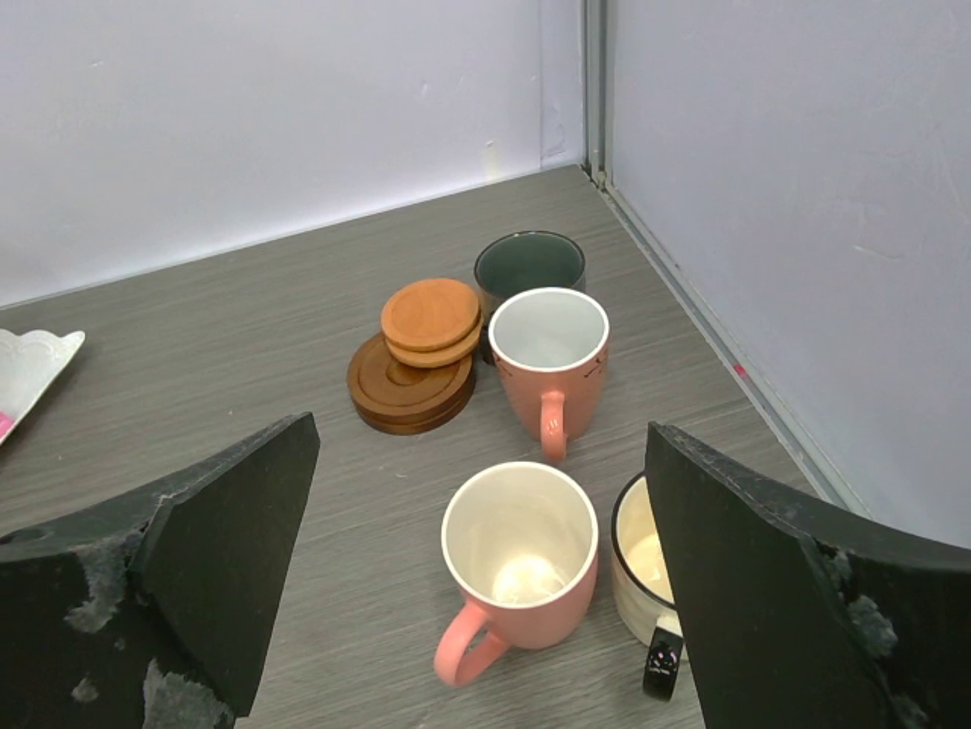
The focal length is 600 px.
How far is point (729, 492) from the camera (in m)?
0.098
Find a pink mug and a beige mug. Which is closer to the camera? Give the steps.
Pink mug: pixel (521, 523), depth ≈ 35.7 cm
Beige mug: pixel (662, 644), depth ≈ 30.1 cm
Compare the depths: 30.1 < 35.7
Answer: beige mug
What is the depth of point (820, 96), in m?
0.378
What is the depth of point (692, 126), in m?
0.534
